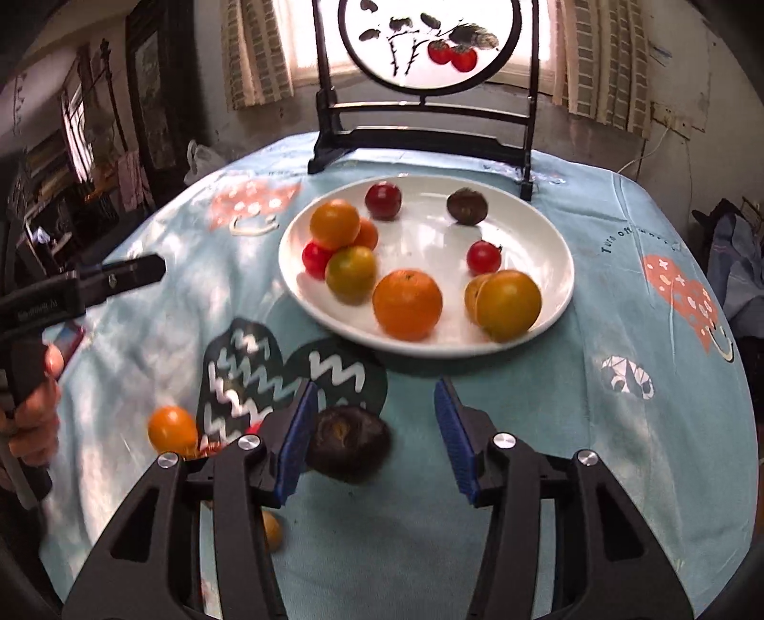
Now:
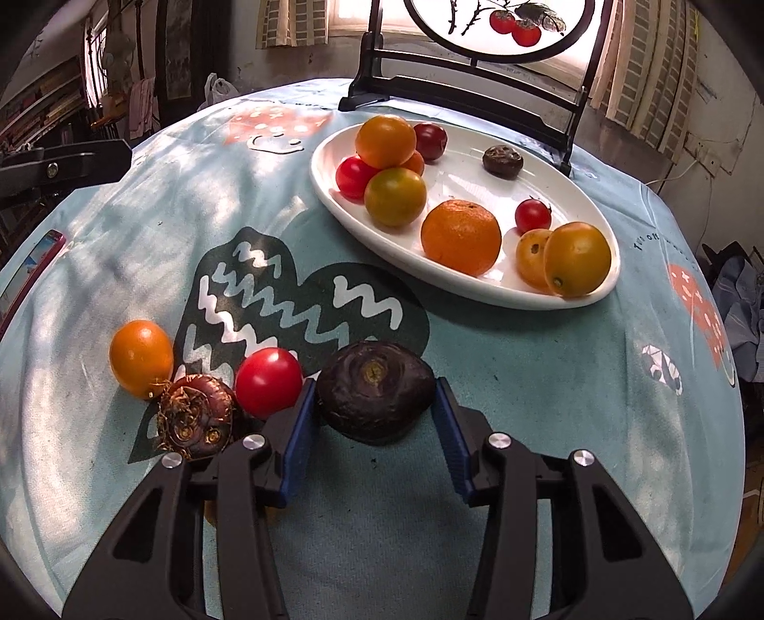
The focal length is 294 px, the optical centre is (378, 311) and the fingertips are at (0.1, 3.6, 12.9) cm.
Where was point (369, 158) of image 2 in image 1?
[323, 243]
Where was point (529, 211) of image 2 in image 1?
[478, 254]
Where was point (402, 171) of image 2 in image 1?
[352, 250]
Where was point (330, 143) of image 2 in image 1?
[296, 223]
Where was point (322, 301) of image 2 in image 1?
[302, 374]
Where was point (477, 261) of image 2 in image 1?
[420, 323]
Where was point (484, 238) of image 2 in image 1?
[424, 302]
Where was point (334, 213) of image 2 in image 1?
[299, 301]
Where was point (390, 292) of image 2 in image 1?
[356, 358]
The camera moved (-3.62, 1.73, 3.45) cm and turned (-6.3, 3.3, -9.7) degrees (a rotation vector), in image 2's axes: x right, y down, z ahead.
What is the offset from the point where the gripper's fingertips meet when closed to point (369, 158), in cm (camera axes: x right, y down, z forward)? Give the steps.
Match in image 1: (323, 243)
Lens distortion: large, but it has little effect on this depth
Without the rotation = (323, 243) rotated by (6.3, -3.3, 9.7) degrees = (319, 197)
Parallax in x = 319 - 369 = -50 px
Pixels from centre = 319 - 378 = -59 px
Depth = (focal length * move right - pixels from centre * move ahead) / parallax = (294 * (-3.62) - (-59) * 3.45) / (-50) = (-1064.28 - (-203.55)) / (-50) = -860.73 / (-50) = 17.2 cm
Right of the camera: about -0.6 cm
Down from the camera: about -10.0 cm
From the fingertips = (right, down, depth) - fingertips = (-0.6, -10.0, 17.2) - (0.1, 3.6, 12.9) = (-0.7, -13.6, 4.3) cm
Is that point where the fingertips would close? no
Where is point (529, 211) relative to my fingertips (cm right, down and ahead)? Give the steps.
Match in image 1: (478, 254)
Lens distortion: too large to triangulate
Depth: about 18.9 cm
Right of the camera: about 11.2 cm
Down from the camera: about -7.4 cm
From the fingertips = (right, down, depth) - fingertips = (11.2, -7.4, 18.9) - (0.1, 3.6, 12.9) = (11.1, -11.0, 6.0) cm
Is that point where the fingertips would close? no
